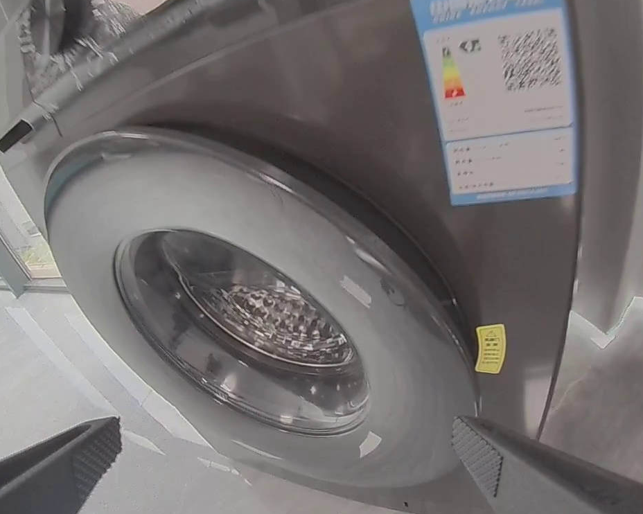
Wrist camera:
Less than 12 inches between the lens and the spot at (386, 149)? (yes/no)
Answer:
Yes
Less than 40 inches between the lens and the spot at (185, 370)? (yes/no)
Answer:
Yes
Less than 10 inches between the lens and the spot at (236, 120)? (yes/no)
Answer:
Yes
Less than 30 inches between the lens and the spot at (291, 422)? (yes/no)
Answer:
Yes
Less than 2.7 inches between the lens and the spot at (479, 36)? (yes/no)
Answer:
No
Less than 5.5 inches between the lens and the spot at (384, 295)? (yes/no)
Answer:
No
